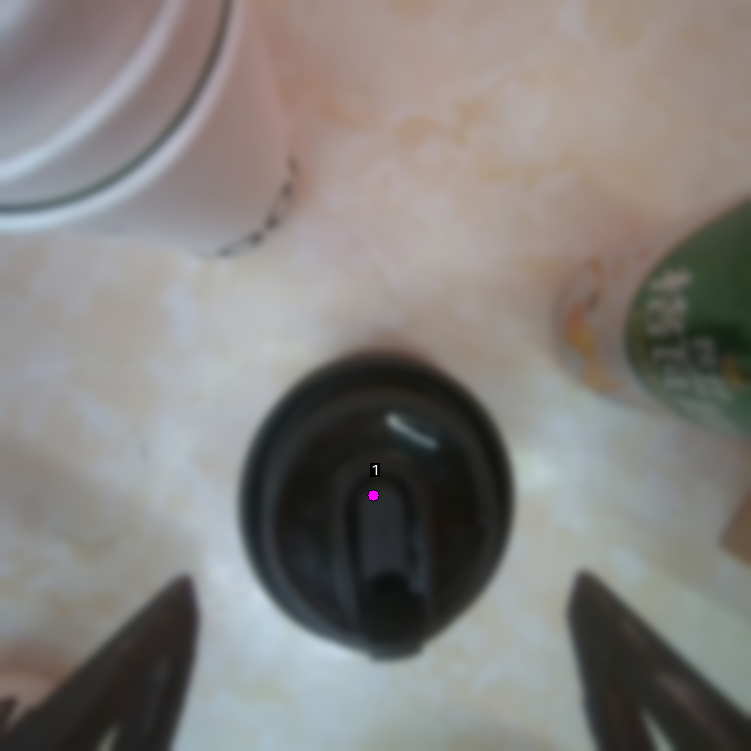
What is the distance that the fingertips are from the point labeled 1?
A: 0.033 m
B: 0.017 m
A
